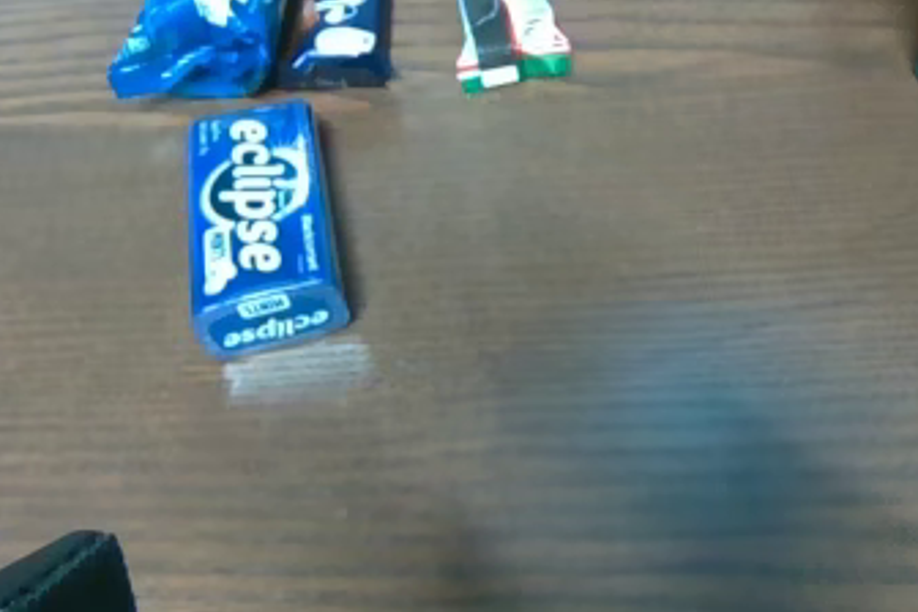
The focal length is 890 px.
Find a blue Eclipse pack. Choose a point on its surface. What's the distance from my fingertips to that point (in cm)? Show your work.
Where the fingertips would meet: pixel (519, 583), depth ≈ 9.5 cm
Blue Eclipse pack: pixel (263, 280), depth ≈ 23.4 cm
Ahead = object depth - fingertip depth = 23.4 - 9.5 = 13.9 cm
Right of the fingertips ≈ -6.9 cm
Down from the fingertips ≈ -3.1 cm
Total distance = √(ahead² + right² + down²) = √(13.9² + (-6.9)² + (-3.1)²) = 15.8 cm
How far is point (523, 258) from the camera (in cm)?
26.3
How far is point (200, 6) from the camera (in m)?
0.281
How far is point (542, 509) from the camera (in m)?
0.217
